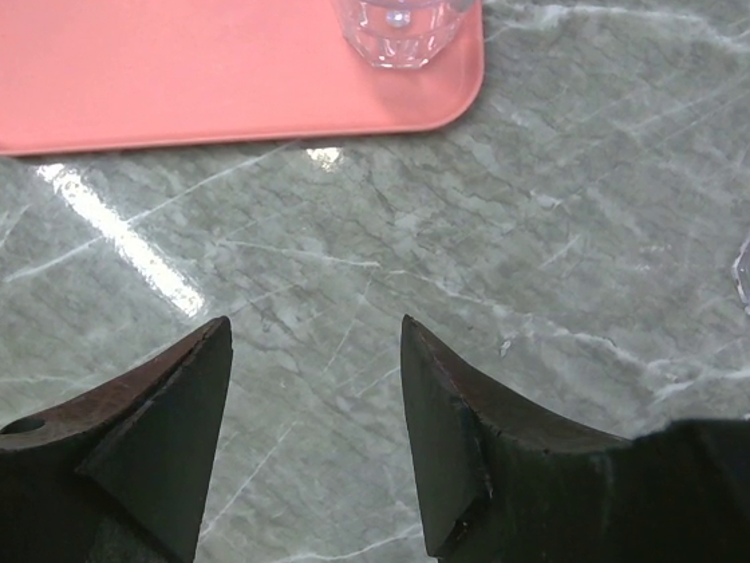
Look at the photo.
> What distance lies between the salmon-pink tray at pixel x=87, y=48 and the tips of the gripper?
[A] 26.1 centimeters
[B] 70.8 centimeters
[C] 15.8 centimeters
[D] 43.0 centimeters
A
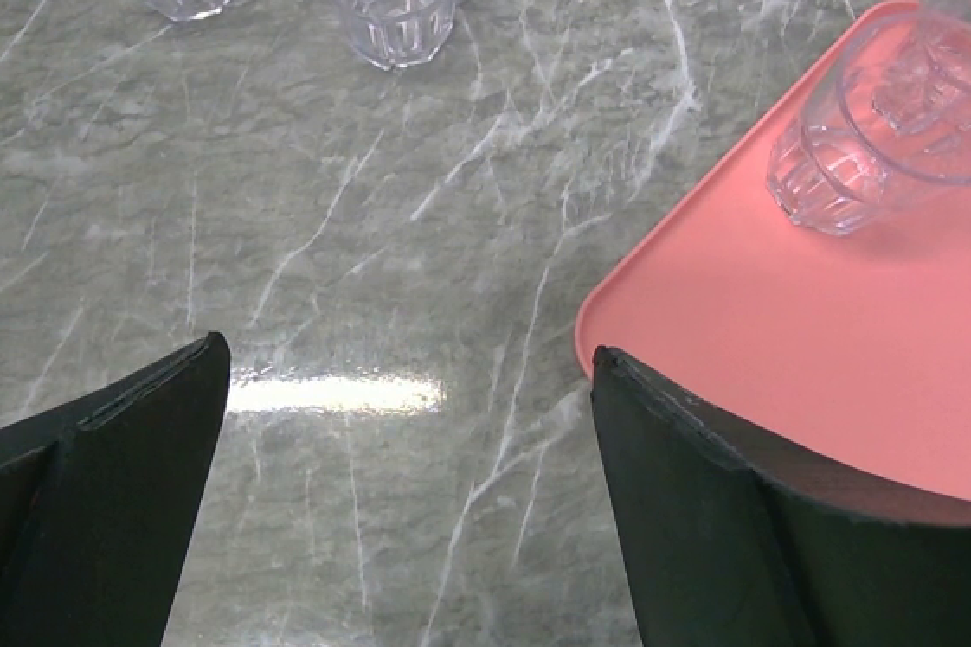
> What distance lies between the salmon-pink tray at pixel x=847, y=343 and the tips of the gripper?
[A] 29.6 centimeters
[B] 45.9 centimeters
A
